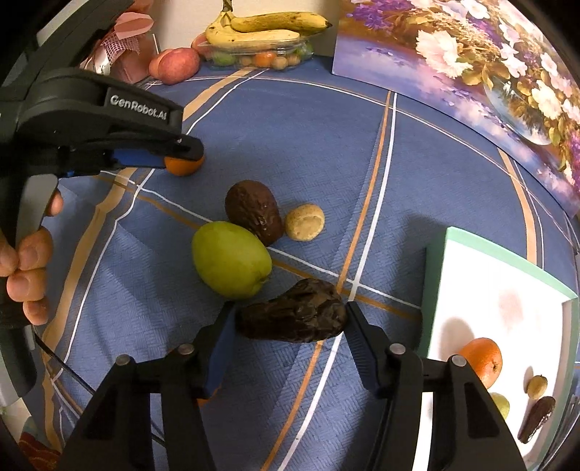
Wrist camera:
> Work out whether the dark wrinkled avocado at pixel [293, 315] or the tan round fruit at pixel [304, 222] is the more distant one.
tan round fruit
> Camera distance of the green pear-like fruit at pixel [231, 259] (mm)? Leave out the unit.
110
> What's the depth of the surface at [310, 228] in this frame (mm)? Leave out the unit.
134
